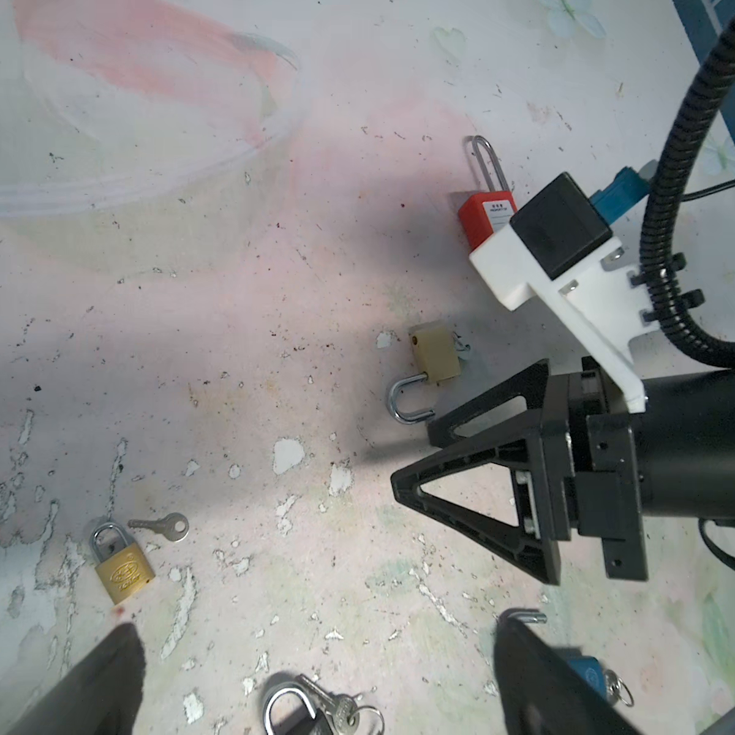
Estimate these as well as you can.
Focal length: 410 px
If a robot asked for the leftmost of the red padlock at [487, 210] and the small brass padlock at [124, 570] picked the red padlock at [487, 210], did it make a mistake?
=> yes
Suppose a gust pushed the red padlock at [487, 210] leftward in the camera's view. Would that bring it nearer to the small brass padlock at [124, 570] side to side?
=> yes
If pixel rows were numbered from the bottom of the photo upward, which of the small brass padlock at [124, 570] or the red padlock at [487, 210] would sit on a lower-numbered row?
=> the small brass padlock
